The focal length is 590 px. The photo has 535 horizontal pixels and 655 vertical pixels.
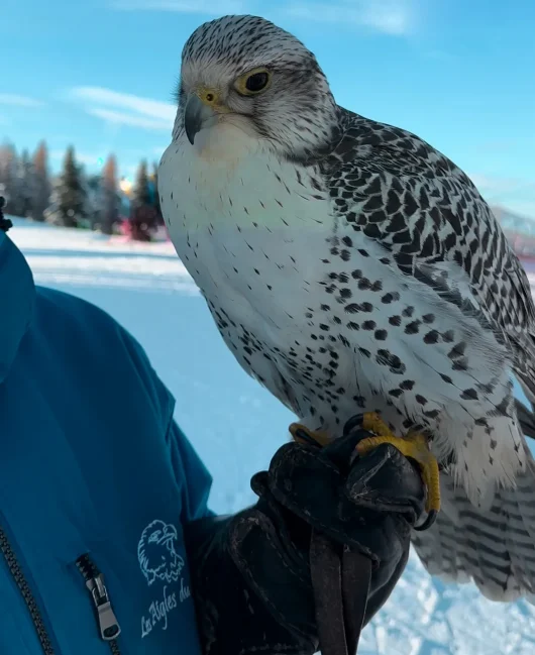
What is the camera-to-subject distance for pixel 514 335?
1.77 meters

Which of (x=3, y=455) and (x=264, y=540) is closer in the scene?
(x=3, y=455)

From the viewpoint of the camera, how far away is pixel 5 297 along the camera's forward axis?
1055mm

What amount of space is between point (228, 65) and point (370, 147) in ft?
1.35

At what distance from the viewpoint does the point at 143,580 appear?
1167 mm

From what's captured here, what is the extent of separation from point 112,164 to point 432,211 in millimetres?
33599

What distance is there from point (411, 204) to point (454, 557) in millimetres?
1254

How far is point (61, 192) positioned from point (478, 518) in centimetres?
3199

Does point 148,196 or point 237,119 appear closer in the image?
point 237,119

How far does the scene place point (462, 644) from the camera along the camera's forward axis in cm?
235

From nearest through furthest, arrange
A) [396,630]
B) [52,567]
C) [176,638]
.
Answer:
[52,567] → [176,638] → [396,630]

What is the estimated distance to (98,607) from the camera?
1.04 meters

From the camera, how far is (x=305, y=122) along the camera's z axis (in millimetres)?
1453

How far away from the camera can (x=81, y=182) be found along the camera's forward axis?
31484 millimetres

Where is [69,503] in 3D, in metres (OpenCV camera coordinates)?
(-0.36, 0.32, 1.07)

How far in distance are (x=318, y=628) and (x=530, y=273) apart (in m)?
14.8

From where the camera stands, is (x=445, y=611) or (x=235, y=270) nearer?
(x=235, y=270)

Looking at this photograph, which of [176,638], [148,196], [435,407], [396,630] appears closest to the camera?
[176,638]

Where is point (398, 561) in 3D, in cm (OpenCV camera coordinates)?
(29, 52, 130)

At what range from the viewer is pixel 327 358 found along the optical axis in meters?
1.38

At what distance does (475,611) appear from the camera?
100 inches

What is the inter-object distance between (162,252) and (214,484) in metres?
16.5

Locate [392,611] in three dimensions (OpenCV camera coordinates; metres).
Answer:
(0.53, 1.22, 2.52)
